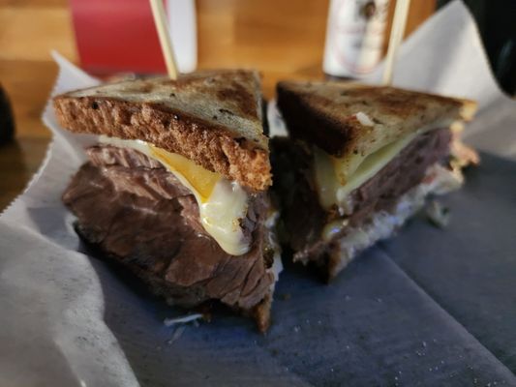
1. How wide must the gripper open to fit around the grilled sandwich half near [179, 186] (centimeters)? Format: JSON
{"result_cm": 8.7}
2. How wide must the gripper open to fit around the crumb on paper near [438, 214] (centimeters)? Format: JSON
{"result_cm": 1.2}
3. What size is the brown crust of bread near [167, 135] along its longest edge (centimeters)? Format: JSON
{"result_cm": 8.9}
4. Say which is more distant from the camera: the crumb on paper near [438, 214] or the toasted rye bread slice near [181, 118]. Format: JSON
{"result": "crumb on paper"}
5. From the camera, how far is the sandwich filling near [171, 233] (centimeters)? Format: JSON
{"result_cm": 29.2}
